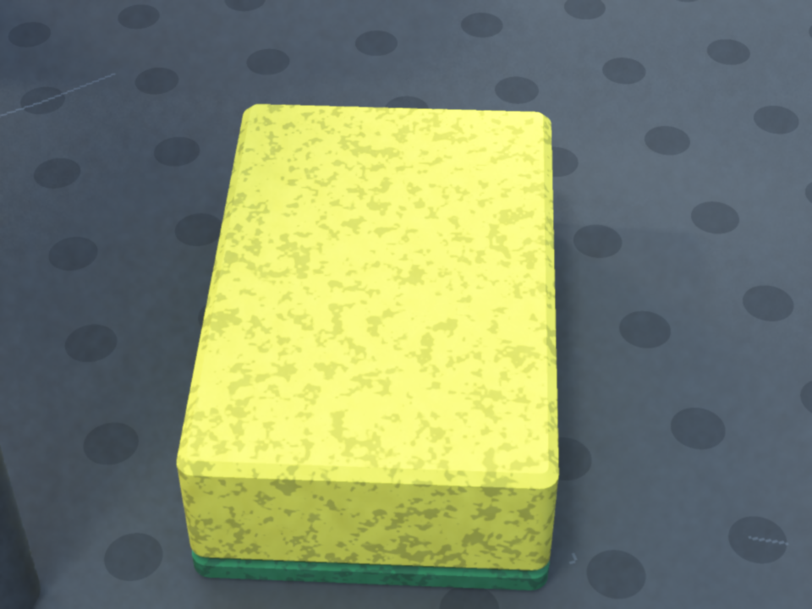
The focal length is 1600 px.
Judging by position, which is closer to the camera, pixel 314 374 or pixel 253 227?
pixel 314 374

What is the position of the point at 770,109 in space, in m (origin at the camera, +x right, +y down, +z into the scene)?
(0.097, -0.052, 0.429)

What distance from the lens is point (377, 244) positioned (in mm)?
340

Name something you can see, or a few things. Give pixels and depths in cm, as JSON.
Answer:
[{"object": "sponge", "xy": [379, 353], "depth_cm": 31.8}]

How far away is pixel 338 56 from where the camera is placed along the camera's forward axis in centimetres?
44.6

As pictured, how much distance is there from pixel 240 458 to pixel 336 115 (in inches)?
4.05

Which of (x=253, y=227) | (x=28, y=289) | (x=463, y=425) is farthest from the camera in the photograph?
(x=28, y=289)

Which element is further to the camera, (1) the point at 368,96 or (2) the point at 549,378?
(1) the point at 368,96

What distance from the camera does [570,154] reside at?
1.366ft

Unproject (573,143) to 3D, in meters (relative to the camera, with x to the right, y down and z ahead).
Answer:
(0.044, -0.042, 0.419)

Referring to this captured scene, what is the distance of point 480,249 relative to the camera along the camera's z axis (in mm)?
339

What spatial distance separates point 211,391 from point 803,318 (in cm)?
14.6

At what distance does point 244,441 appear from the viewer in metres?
0.302

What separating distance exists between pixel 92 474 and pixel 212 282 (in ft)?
0.162

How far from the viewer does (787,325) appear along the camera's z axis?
1.224 ft

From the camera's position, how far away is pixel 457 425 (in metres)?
0.305

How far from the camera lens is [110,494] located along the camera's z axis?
0.339 m

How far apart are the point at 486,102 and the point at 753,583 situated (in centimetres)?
16.2
